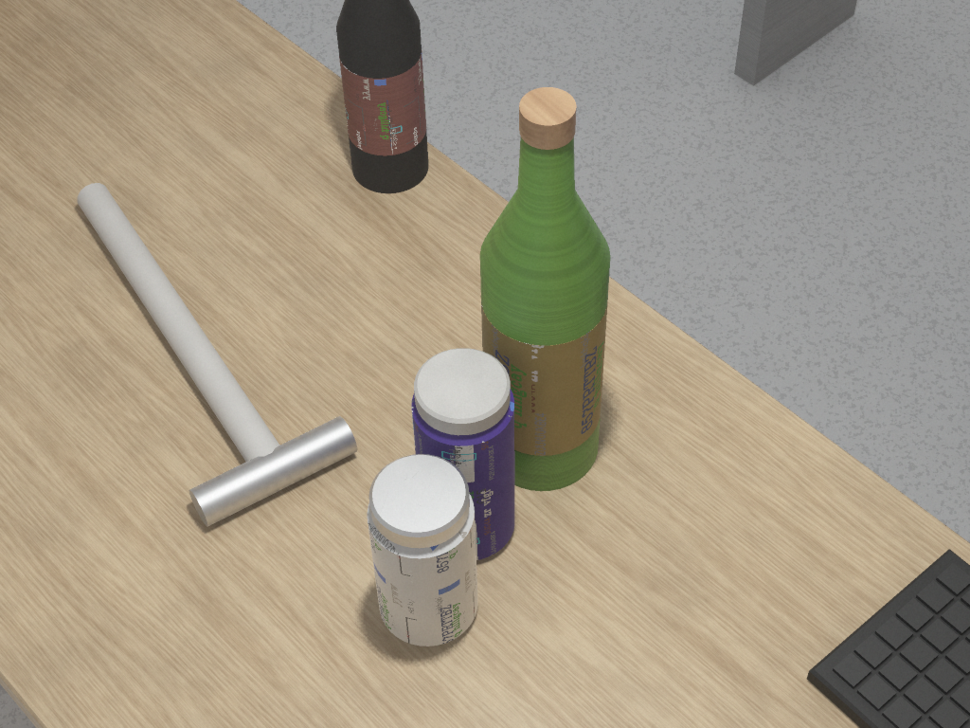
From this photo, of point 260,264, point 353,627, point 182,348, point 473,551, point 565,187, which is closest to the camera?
point 565,187

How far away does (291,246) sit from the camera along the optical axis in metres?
1.181

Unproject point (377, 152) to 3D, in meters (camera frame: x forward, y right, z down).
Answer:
(1.181, -0.081, -0.159)

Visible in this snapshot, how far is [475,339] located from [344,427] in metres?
0.131

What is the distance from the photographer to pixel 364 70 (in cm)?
112.2

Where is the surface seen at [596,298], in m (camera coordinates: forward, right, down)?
(0.909, 0.064, -0.038)

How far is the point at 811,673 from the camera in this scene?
0.938 metres

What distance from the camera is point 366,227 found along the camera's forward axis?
1192 mm

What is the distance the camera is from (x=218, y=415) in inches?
41.79

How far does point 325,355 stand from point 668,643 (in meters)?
0.322

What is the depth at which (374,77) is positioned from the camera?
112.4 cm

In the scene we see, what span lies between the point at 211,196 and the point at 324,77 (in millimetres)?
158

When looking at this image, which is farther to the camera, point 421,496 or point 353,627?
point 353,627

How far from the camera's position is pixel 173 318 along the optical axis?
3.625 feet

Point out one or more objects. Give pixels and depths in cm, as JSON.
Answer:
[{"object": "jar", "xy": [471, 434], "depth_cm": 90.2}, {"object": "hammer", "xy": [214, 380], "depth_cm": 106.9}]

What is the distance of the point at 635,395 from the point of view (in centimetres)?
108.7

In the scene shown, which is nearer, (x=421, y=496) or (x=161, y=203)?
(x=421, y=496)

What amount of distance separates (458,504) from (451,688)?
135mm
